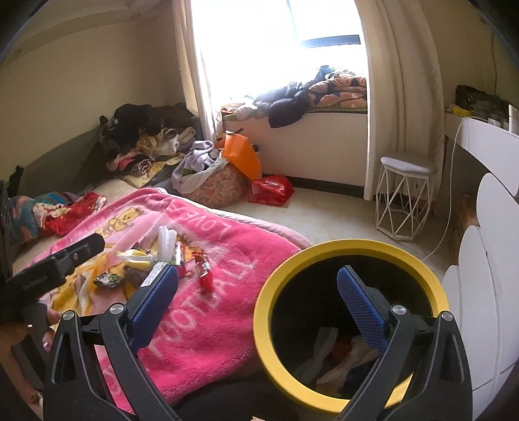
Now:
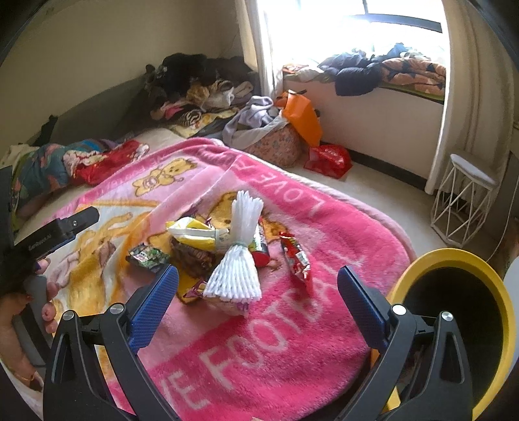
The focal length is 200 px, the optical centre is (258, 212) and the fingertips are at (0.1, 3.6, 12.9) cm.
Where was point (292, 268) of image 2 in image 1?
[200, 274]
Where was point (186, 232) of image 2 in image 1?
[130, 258]
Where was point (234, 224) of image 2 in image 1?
[158, 249]
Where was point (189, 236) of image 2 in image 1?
[132, 261]
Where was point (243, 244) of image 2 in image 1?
[164, 261]
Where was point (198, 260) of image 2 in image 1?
[141, 278]
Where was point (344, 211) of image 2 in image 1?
[245, 231]
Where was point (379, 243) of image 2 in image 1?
[271, 249]
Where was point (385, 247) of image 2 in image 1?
[276, 251]
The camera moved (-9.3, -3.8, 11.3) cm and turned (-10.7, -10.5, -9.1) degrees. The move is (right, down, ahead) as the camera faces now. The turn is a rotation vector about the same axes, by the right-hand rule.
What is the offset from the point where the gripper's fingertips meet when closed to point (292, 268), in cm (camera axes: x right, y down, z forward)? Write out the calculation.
In image 1: (200, 274)
Lens distortion: too large to triangulate
Estimated depth ≈ 23.9 cm
Right of the camera ≈ 4.2 cm
Down from the camera ≈ 7.0 cm
From the fingertips = (right, down, depth) - fingertips = (4.2, 7.0, 23.9) - (0.1, 3.6, 12.9) = (4.1, 3.4, 11.0) cm
Is that point where the fingertips would close? no
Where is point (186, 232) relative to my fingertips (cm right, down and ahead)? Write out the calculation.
In image 1: (130, 258)
Lens distortion: too large to triangulate
Estimated depth ≈ 25.2 cm
Right of the camera ≈ -9.5 cm
Down from the camera ≈ 2.6 cm
From the fingertips = (right, down, depth) - fingertips = (-9.5, 2.6, 25.2) - (0.1, 3.6, 12.9) = (-9.6, -1.0, 12.3) cm
Is that point where the fingertips would close? no
